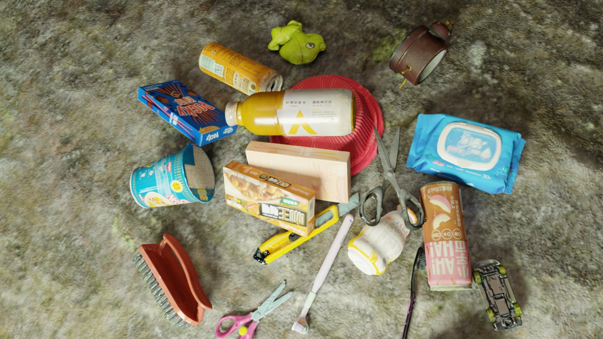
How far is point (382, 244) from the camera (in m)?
0.587
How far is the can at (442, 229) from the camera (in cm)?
60.4
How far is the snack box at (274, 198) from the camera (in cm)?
65.6
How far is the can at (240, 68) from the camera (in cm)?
75.1
